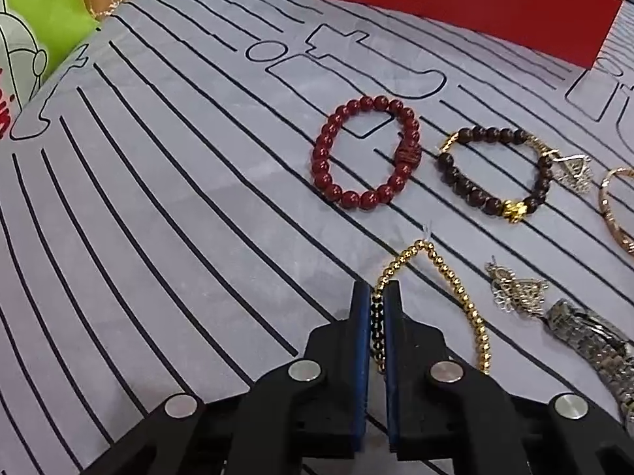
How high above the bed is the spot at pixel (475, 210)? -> 0 mm
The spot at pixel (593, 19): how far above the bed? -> 42 mm
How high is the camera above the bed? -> 138 mm
